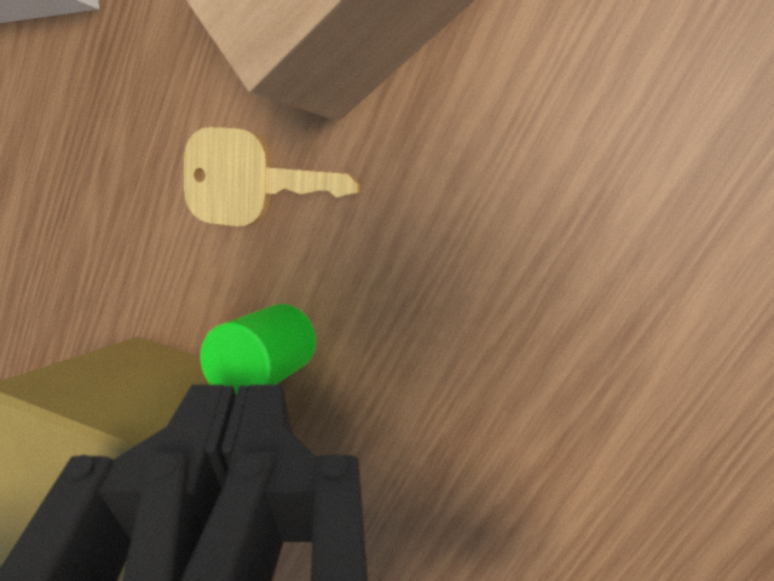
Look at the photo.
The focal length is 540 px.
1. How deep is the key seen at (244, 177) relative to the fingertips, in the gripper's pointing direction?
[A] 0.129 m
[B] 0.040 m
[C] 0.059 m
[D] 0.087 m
C
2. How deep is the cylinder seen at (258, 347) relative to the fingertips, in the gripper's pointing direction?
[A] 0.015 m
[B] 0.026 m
A
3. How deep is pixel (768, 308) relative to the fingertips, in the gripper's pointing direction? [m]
0.013 m
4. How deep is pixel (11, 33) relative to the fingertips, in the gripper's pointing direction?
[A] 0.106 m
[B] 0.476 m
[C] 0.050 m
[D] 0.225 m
A
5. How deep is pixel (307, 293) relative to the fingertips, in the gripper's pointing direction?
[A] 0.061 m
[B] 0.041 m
B
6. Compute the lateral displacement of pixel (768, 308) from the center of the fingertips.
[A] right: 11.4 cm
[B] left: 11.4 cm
A
